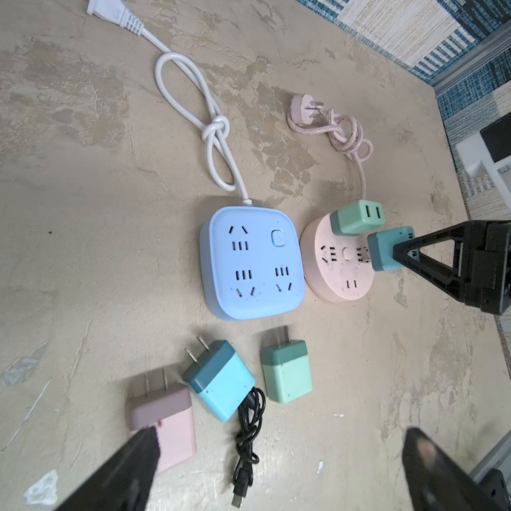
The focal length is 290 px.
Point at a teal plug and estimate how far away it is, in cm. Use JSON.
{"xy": [285, 359], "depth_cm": 26.3}
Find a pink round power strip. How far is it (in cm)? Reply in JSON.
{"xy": [338, 272], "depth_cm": 32.4}
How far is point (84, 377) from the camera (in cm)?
20.0
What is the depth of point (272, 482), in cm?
25.8
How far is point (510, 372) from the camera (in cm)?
62.3
